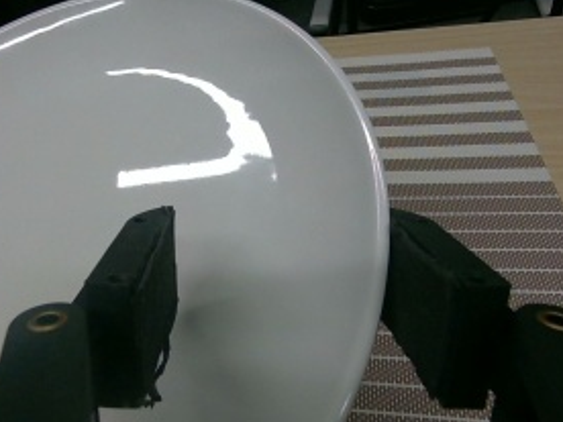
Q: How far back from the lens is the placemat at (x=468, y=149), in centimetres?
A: 30.2 centimetres
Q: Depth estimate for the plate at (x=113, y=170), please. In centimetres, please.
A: 16.2 centimetres
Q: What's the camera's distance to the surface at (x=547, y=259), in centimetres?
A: 24.5 centimetres
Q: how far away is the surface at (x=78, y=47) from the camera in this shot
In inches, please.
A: 6.9 inches
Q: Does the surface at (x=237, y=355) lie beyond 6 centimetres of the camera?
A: Yes
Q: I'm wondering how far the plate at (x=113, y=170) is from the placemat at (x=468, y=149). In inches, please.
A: 9.2 inches
